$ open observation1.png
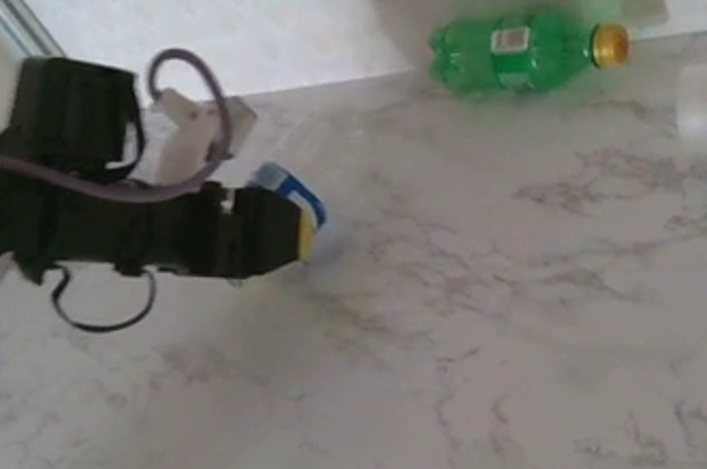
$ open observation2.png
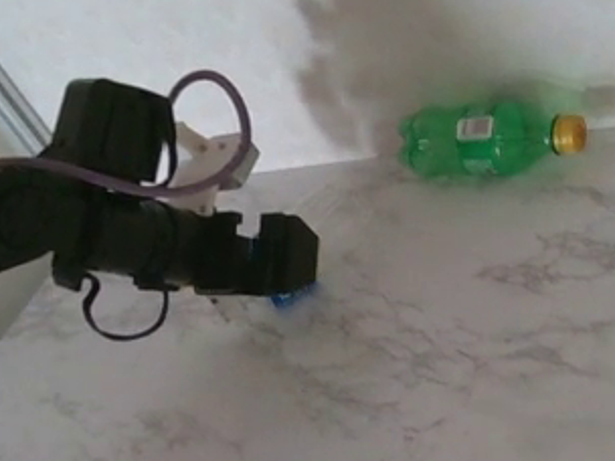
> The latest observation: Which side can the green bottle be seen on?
Right
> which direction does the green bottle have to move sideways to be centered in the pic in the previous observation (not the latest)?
Left
